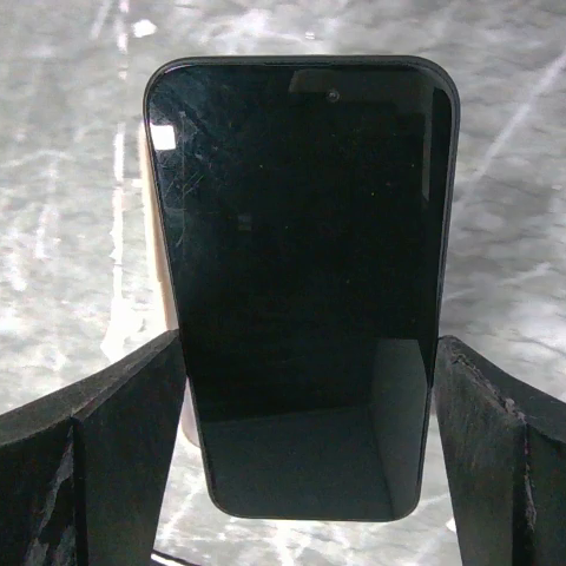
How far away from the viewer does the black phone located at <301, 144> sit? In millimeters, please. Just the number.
116

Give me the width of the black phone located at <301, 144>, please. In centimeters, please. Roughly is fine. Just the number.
7

